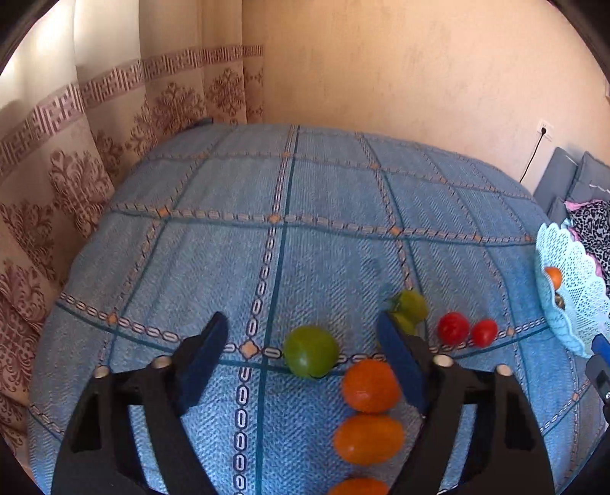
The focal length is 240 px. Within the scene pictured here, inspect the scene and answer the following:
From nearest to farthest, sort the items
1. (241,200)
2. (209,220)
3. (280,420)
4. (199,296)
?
(280,420) < (199,296) < (209,220) < (241,200)

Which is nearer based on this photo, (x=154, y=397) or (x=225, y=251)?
(x=154, y=397)

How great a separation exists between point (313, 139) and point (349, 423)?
1.274 ft

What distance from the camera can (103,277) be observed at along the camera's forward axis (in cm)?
16.7

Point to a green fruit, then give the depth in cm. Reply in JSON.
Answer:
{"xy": [311, 351], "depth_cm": 12.8}

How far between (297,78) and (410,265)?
3.127ft

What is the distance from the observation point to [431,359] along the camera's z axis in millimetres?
71

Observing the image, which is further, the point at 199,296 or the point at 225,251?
the point at 225,251

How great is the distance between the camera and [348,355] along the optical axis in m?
0.155

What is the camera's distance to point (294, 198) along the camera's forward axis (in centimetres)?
25.2

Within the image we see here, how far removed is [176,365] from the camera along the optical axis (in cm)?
6.5

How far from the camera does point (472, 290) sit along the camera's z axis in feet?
0.634

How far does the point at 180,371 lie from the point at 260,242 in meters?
0.156

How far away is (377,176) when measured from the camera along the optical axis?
0.302 metres

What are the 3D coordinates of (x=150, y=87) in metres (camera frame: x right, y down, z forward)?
(-0.320, -0.348, 0.323)

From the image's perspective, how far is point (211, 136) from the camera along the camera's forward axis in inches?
14.27

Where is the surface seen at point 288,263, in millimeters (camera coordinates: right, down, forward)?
(-12, 10, 197)

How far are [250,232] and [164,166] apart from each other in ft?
0.656
